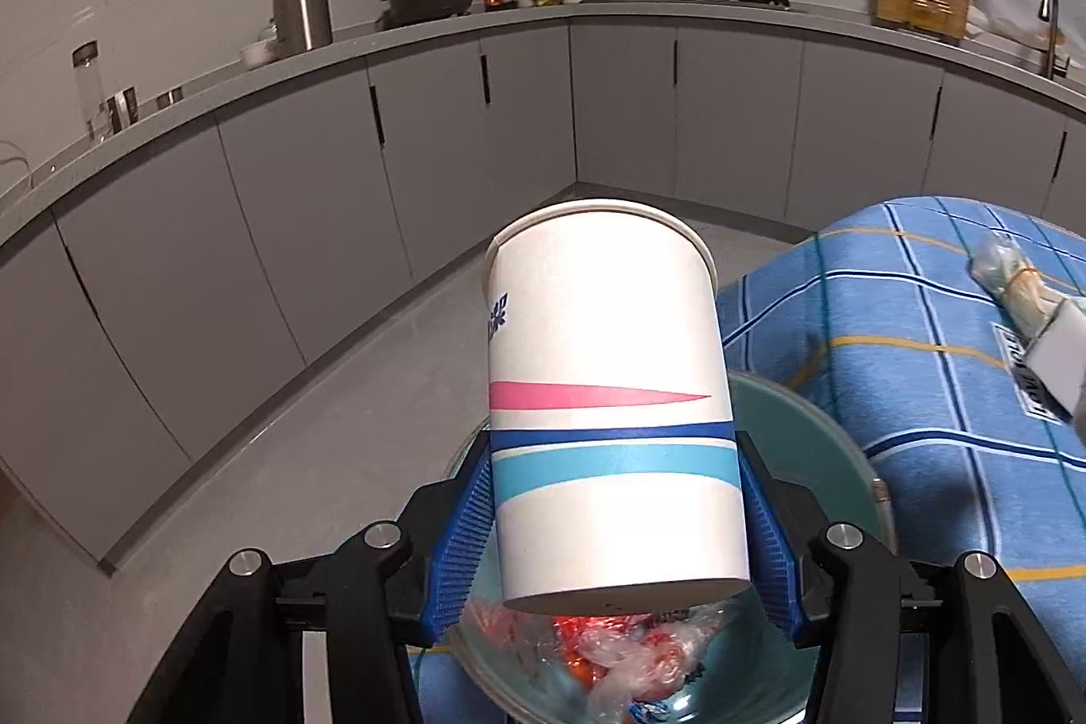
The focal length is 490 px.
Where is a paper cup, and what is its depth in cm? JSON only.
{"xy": [612, 420], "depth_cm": 8.7}
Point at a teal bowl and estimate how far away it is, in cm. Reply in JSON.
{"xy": [832, 470], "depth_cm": 23.4}
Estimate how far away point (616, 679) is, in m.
0.252
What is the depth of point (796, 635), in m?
0.060
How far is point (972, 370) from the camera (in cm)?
24.1
